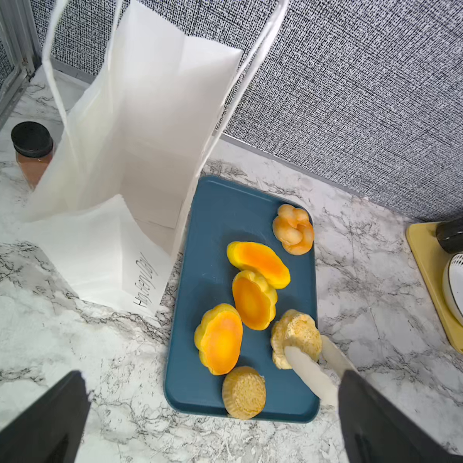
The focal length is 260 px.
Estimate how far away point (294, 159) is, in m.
0.633
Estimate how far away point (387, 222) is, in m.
0.661
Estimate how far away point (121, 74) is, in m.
0.243
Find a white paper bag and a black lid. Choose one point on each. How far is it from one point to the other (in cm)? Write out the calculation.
White paper bag: at (125, 108), depth ≈ 28.7 cm
Black lid: at (30, 136), depth ≈ 32.3 cm
Offset in the image plane ≈ 13.1 cm
Depth offset = 32.3 − 28.7 = 3.6 cm
Total distance = √(offset in the image plane² + depth offset²) = √(13.1² + 3.6²) = 13.6 cm
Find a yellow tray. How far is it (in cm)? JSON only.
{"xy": [431, 257], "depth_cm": 66.1}
